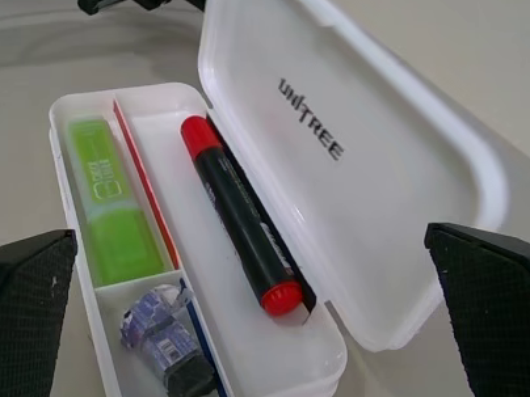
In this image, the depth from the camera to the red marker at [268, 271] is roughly 216 mm.
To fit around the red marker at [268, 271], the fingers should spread 17 mm.
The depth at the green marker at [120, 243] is 228 mm.
